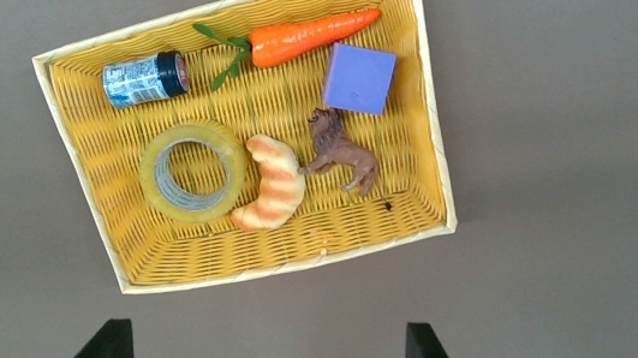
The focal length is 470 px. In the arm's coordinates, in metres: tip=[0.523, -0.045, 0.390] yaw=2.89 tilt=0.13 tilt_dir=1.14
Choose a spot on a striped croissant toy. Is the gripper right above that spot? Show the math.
Striped croissant toy: at (281, 186)
Spot straight below the gripper: (299, 133)
Offset right in the image: about -0.019 m
Offset up in the image: about -0.054 m
Image right, in the arm's axes = (cos(yaw), sin(yaw)) = (cos(2.89), sin(2.89)) = (-0.969, 0.249)
Image up, in the arm's axes = (-sin(yaw), cos(yaw)) = (-0.249, -0.969)
Move = offset right * image right + offset up * image up = -0.019 * (-0.969, 0.249) + (-0.054) * (-0.249, -0.969) = (0.032, 0.048) m
Goal = tip + move = (0.523, -0.045) + (0.032, 0.048) = (0.555, 0.003) m
Distance to move = sqrt(0.032^2 + 0.048^2) = 0.058 m
Lined up (within 0.02 m)? 0.058 >= 0.02, so no
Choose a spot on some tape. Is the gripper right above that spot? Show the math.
Tape: at (179, 204)
Spot straight below the gripper: (299, 133)
Offset right in the image: about -0.134 m
Offset up in the image: about -0.070 m
Image right, in the arm's axes = (cos(yaw), sin(yaw)) = (cos(2.89), sin(2.89)) = (-0.969, 0.249)
Image up, in the arm's axes = (-sin(yaw), cos(yaw)) = (-0.249, -0.969)
Move = offset right * image right + offset up * image up = -0.134 * (-0.969, 0.249) + (-0.070) * (-0.249, -0.969) = (0.147, 0.034) m
Goal = tip + move = (0.523, -0.045) + (0.147, 0.034) = (0.670, -0.011) m
Distance to move = sqrt(0.147^2 + 0.034^2) = 0.151 m
Lined up (within 0.02 m)? 0.151 >= 0.02, so no
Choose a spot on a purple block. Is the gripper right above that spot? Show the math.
Purple block: at (358, 77)
Spot straight below the gripper: (299, 133)
Offset right in the image: about 0.062 m
Offset up in the image: about 0.068 m
Image right, in the arm's axes = (cos(yaw), sin(yaw)) = (cos(2.89), sin(2.89)) = (-0.969, 0.249)
Image up, in the arm's axes = (-sin(yaw), cos(yaw)) = (-0.249, -0.969)
Move = offset right * image right + offset up * image up = 0.062 * (-0.969, 0.249) + 0.068 * (-0.249, -0.969) = (-0.077, -0.050) m
Goal = tip + move = (0.523, -0.045) + (-0.077, -0.050) = (0.446, -0.095) m
Distance to move = sqrt((-0.077)^2 + (-0.050)^2) = 0.092 m
Lined up (within 0.02 m)? 0.092 >= 0.02, so no
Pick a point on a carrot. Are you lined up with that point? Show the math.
Carrot: at (273, 45)
Spot straight below the gripper: (299, 133)
Offset right in the image: about -0.024 m
Offset up in the image: about 0.100 m
Image right, in the arm's axes = (cos(yaw), sin(yaw)) = (cos(2.89), sin(2.89)) = (-0.969, 0.249)
Image up, in the arm's axes = (-sin(yaw), cos(yaw)) = (-0.249, -0.969)
Move = offset right * image right + offset up * image up = -0.024 * (-0.969, 0.249) + 0.100 * (-0.249, -0.969) = (-0.002, -0.103) m
Goal = tip + move = (0.523, -0.045) + (-0.002, -0.103) = (0.521, -0.148) m
Distance to move = sqrt((-0.002)^2 + (-0.103)^2) = 0.103 m
Lined up (within 0.02 m)? 0.103 >= 0.02, so no
